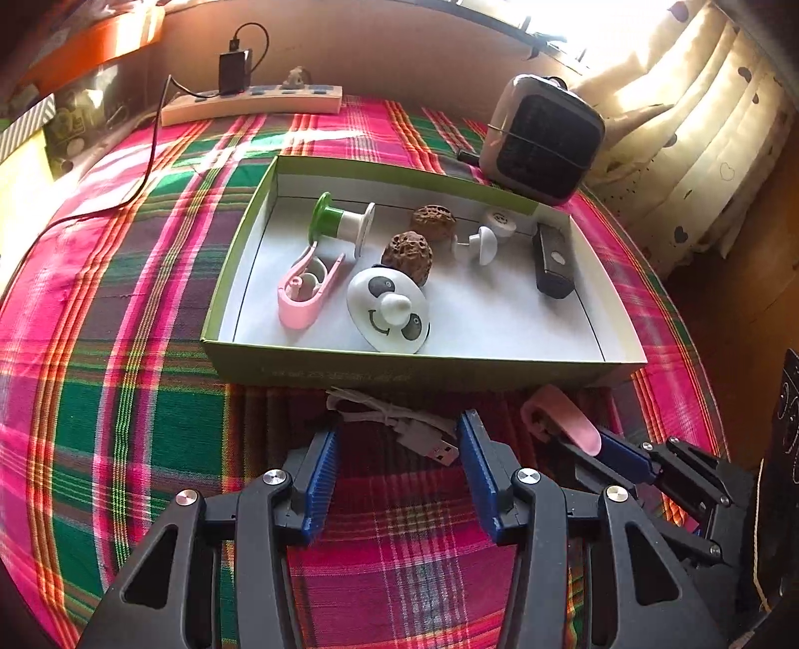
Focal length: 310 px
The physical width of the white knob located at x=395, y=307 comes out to 0.6 inches.
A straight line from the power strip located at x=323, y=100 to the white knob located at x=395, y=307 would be 13.4 inches long.
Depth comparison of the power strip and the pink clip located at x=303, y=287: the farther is the power strip.
